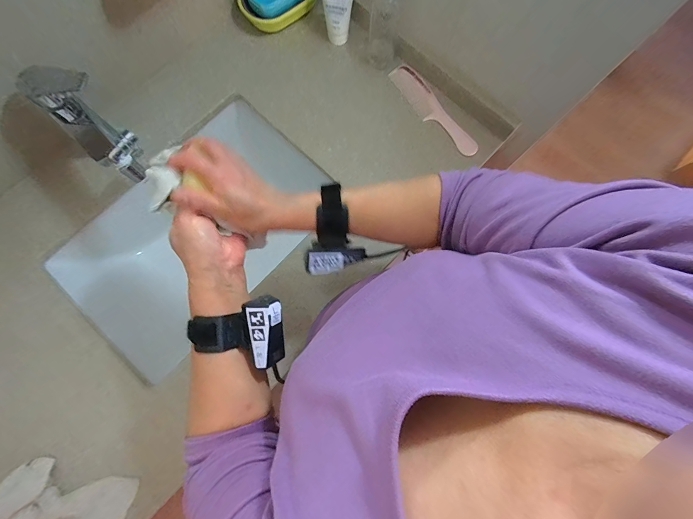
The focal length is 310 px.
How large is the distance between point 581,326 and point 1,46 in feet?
2.307

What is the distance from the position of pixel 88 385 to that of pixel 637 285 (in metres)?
0.653

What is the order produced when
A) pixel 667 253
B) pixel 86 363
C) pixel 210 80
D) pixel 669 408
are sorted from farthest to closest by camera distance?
pixel 210 80 → pixel 86 363 → pixel 667 253 → pixel 669 408

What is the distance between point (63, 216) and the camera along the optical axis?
1.721ft

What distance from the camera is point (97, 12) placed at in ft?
1.538

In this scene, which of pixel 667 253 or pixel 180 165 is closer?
pixel 667 253

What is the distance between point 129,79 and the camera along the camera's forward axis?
1.749 feet

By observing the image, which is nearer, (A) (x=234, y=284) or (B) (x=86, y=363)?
(A) (x=234, y=284)

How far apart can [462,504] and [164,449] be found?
0.483 meters

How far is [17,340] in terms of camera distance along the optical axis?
0.486 meters

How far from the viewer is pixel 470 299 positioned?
0.204 meters

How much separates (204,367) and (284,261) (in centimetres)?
23.5

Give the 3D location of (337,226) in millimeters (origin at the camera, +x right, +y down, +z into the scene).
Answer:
(-10, -38, 357)

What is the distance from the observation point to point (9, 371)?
47.7 centimetres

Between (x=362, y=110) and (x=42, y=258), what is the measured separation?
0.597m

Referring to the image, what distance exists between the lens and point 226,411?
0.966 feet

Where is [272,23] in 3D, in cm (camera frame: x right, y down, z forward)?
(-13.8, -43.8, 57.6)

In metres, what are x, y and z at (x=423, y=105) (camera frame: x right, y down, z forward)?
(0.142, -0.284, 0.572)

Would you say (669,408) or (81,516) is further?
(81,516)

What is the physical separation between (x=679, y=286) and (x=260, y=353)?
0.296 meters

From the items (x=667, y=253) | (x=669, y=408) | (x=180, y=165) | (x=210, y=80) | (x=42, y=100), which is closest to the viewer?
(x=669, y=408)

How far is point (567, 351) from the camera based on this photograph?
148 millimetres

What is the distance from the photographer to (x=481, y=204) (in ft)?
0.896
